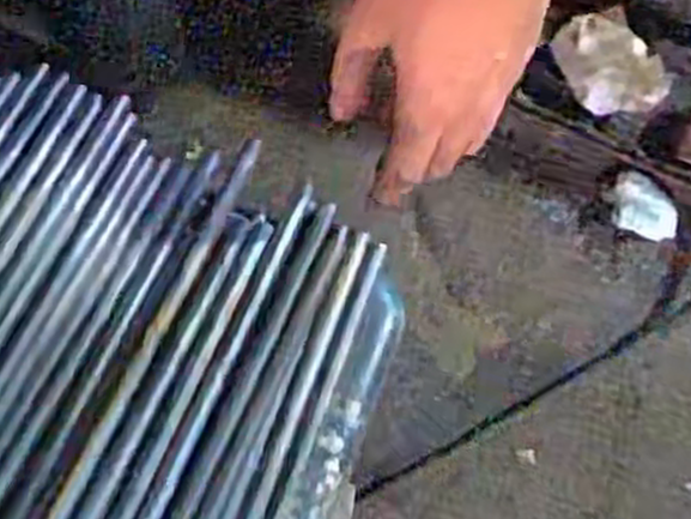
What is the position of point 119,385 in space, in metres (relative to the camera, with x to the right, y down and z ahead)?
(-0.120, 0.068, 0.496)

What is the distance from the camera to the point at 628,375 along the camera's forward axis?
93.6cm

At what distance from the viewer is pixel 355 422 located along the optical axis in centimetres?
53.4

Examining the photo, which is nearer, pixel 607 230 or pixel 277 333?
pixel 277 333

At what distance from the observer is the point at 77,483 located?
0.48 m

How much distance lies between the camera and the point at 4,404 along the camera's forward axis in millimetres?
483

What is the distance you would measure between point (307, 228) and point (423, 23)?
0.16 metres

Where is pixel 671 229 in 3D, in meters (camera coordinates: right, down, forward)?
(0.294, -0.030, 0.950)

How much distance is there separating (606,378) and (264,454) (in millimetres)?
524

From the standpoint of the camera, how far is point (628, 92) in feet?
3.27

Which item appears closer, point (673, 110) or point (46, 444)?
point (46, 444)

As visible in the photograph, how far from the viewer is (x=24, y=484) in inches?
18.80

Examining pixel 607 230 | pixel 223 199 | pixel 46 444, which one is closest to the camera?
pixel 46 444

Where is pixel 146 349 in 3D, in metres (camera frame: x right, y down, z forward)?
(-0.107, 0.049, 0.504)

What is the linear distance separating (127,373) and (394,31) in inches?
8.99

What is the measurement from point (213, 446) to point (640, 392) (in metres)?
0.54

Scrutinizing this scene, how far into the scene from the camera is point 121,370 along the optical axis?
1.642 feet

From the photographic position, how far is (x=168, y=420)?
1.609 ft

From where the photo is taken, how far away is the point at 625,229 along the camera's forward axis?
0.96 m

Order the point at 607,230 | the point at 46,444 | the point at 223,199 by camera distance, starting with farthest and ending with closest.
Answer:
the point at 607,230
the point at 223,199
the point at 46,444

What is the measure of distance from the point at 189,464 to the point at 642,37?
0.72m

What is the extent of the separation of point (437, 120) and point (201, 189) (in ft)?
0.56

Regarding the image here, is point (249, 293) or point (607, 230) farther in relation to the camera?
point (607, 230)
